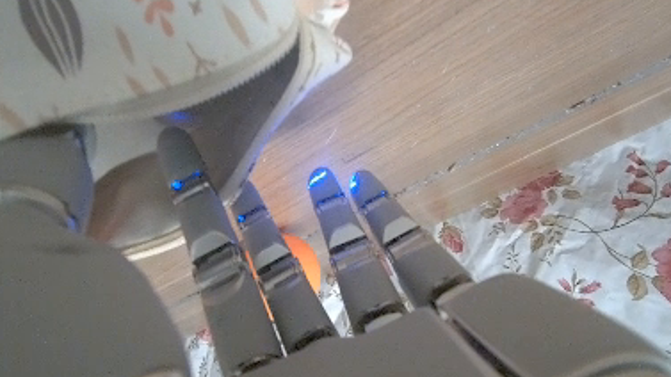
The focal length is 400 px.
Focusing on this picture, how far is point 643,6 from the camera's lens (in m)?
0.26

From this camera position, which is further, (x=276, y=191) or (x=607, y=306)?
(x=607, y=306)

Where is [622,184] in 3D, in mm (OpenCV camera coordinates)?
(382, -1, 571)

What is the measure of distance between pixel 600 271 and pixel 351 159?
43.4 centimetres

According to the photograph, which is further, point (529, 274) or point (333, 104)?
point (529, 274)

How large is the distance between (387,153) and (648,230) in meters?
0.43

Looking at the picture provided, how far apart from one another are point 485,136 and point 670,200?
0.36m

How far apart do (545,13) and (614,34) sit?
3.43 inches

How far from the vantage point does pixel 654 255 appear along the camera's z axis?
0.52 meters

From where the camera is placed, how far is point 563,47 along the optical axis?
0.26 m

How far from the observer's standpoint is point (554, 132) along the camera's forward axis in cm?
42.3

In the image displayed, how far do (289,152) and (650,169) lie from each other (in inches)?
21.86

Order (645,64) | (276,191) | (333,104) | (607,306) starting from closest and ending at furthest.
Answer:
1. (333,104)
2. (276,191)
3. (645,64)
4. (607,306)

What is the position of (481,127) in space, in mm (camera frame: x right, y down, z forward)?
(111, -41, 326)

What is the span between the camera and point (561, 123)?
0.40 metres

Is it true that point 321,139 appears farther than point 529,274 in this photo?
No

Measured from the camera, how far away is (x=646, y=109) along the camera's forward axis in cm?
48.0

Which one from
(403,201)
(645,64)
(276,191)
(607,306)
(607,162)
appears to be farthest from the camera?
(607,162)

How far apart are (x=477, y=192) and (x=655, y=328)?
0.839 ft

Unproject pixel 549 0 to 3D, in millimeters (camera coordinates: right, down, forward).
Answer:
(100, -80, 209)

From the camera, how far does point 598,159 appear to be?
601 millimetres

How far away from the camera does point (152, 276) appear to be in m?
0.34

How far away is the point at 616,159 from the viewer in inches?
23.28
